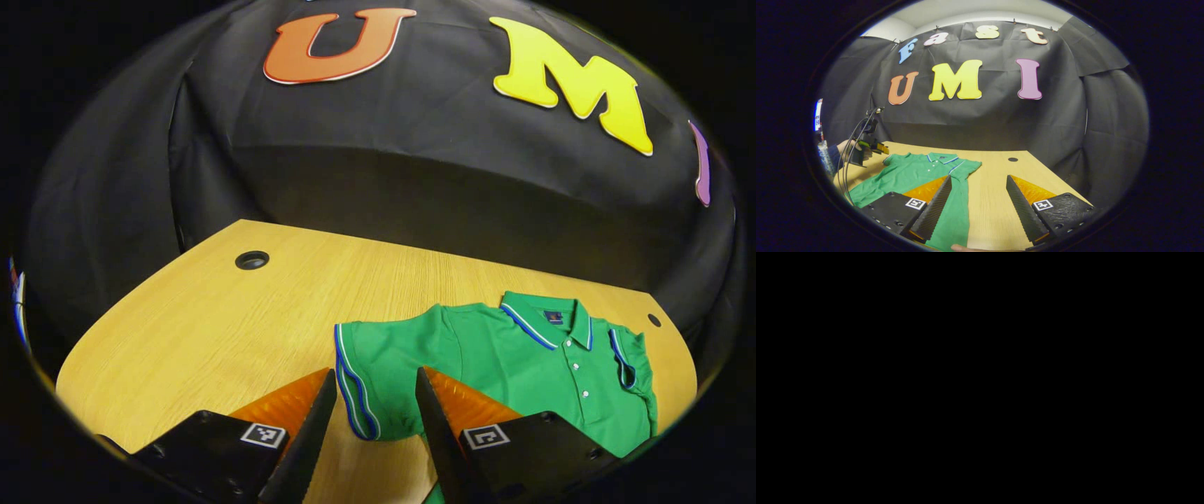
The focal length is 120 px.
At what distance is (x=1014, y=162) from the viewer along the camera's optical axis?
0.53 meters

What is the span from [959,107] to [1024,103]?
0.38m

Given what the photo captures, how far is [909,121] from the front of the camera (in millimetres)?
680

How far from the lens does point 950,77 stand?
2.116 ft

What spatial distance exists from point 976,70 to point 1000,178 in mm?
690

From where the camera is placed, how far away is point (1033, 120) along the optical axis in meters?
0.62

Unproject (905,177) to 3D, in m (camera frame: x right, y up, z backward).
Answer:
(-0.298, -0.219, -0.328)

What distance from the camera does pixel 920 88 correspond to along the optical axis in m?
0.67

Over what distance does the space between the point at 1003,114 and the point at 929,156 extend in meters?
0.49

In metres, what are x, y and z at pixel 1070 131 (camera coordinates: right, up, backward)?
(0.576, -0.020, -0.545)

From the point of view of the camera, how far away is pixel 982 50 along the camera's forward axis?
0.63 meters

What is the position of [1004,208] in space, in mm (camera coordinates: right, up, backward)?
(68, -253, -234)

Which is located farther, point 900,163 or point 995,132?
point 995,132

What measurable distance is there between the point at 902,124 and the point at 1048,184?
0.96 m

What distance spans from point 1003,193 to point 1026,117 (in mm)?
488

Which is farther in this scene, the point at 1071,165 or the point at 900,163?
the point at 1071,165

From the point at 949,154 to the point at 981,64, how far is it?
67.4cm

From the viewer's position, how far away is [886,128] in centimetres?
71.0

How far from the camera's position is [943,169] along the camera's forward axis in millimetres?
443

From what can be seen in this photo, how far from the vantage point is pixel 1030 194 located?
87 mm

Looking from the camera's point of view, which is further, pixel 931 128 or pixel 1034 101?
pixel 931 128
